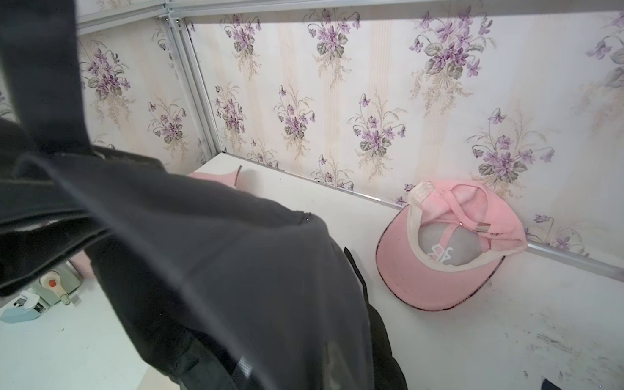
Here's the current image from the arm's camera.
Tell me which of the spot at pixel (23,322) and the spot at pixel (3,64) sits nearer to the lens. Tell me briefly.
Looks like the spot at pixel (3,64).
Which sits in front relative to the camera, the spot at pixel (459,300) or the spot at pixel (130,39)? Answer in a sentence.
The spot at pixel (459,300) is closer to the camera.
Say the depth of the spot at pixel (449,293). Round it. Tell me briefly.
About 0.44 meters.
